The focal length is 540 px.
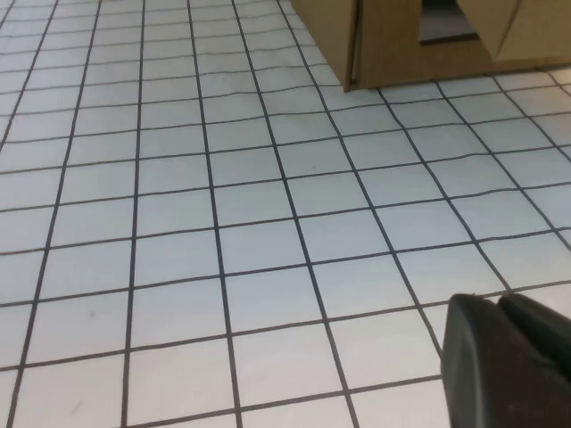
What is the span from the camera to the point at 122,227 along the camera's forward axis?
0.326 meters

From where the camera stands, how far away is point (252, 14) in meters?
0.566

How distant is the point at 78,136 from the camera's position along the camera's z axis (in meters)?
0.401

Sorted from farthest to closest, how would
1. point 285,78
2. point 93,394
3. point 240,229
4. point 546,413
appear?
point 285,78, point 240,229, point 93,394, point 546,413

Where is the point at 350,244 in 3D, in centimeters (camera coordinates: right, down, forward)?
(3.6, 1.5, 31.0)

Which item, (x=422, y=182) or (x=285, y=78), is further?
(x=285, y=78)

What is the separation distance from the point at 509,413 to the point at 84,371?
222mm

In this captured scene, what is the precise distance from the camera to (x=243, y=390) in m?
0.244

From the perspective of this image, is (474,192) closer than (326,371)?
No

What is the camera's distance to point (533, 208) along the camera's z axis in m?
0.329

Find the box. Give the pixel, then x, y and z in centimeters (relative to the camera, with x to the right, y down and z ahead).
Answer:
(384, 45), at (7.3, -13.1, 41.1)

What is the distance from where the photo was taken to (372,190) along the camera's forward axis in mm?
346

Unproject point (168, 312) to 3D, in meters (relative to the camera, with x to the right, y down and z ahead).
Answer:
(-0.061, 0.048, 0.277)

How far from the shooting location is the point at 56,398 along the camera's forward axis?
0.244 m

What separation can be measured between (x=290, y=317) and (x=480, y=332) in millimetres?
180

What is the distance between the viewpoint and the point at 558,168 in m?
0.358

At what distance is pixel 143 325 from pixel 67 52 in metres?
0.344

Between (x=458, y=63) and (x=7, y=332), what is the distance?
0.368m
